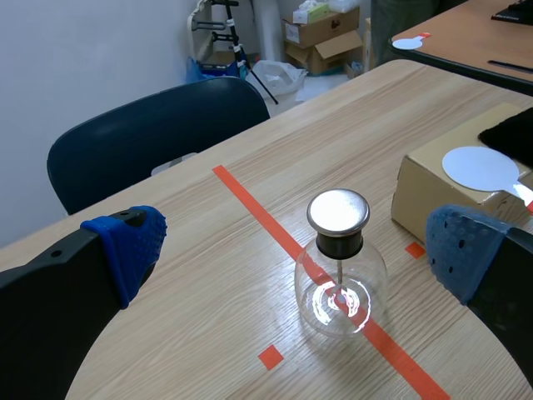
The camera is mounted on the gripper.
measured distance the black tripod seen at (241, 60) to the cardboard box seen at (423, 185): 1756 mm.
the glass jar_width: 82 mm.
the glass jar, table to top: 153 mm.
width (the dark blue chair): 130 mm.
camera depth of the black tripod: 1880 mm.
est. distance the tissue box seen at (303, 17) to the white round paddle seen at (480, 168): 1939 mm.
